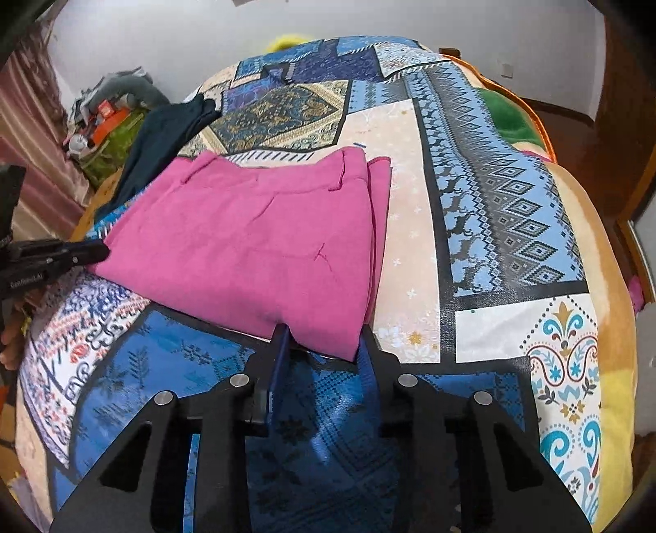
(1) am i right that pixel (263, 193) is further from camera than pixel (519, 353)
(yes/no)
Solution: yes
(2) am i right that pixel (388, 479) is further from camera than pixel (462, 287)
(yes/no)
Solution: no
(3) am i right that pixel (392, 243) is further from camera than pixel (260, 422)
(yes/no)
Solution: yes
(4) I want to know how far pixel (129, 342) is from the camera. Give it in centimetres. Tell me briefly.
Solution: Close to 11.0 cm.
